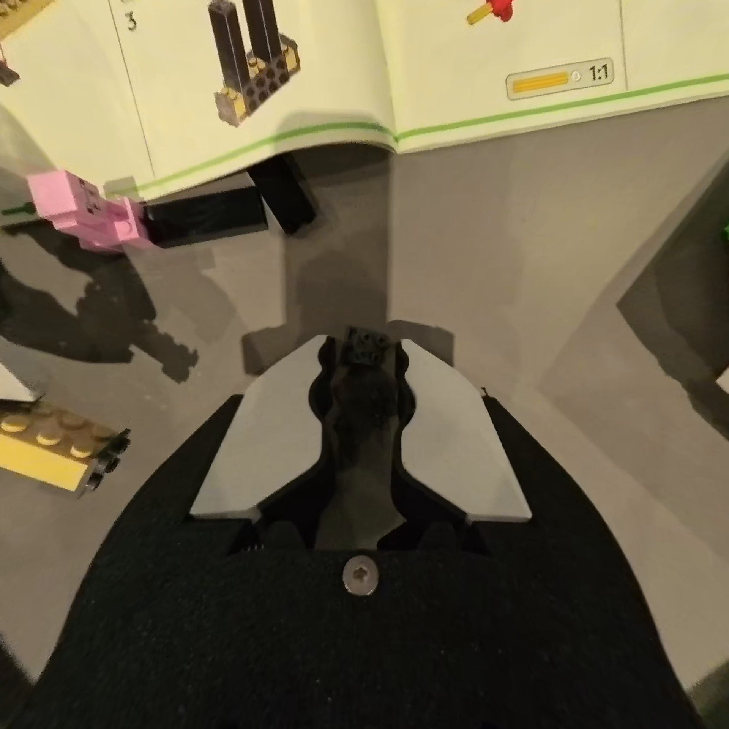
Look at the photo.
How far from the camera would you say the spot at (13,328) is? 5.5 inches
How far back from the lens is the spot at (46,351)? 5.6 inches
i need the depth for the spot at (198,113) 4.9 inches
distance from camera to the spot at (257,193)? 5.1 inches
How far are the spot at (163,196) and the spot at (46,351) from each other? 3.6 inches
I'd like the distance from the camera to the spot at (163,196). 5.3 inches
